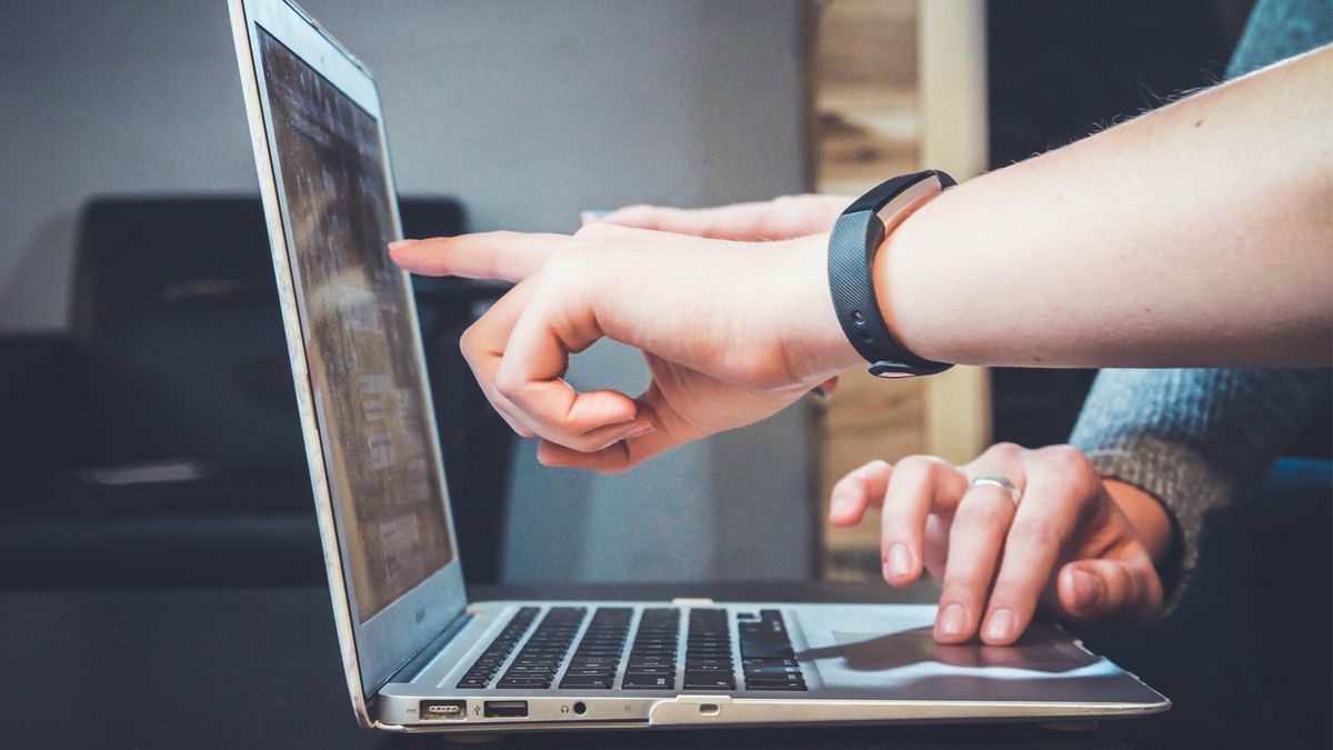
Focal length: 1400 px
Comparing how far the point at (1269,312) and the trackpad located at (951,656) are from the camera, the nearer is the point at (1269,312).
The estimated depth of the point at (1015,269) from the camera is 377 millimeters.
The camera is separated from the black fitness tracker located at (861,277) by 398 millimeters.
From where the picture was taken, the laptop keyboard located at (641,656) is about 423 millimeters away.
The direct distance between the black fitness tracker located at (861,277) and the laptop keyboard located at (641,656) works out to 132 millimeters.
